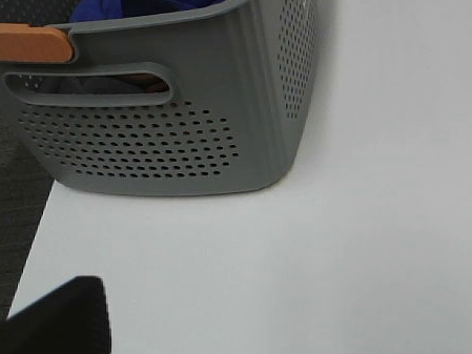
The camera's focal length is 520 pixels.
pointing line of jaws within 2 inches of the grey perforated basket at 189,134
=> No.
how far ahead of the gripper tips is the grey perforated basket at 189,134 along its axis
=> 11.0 inches.
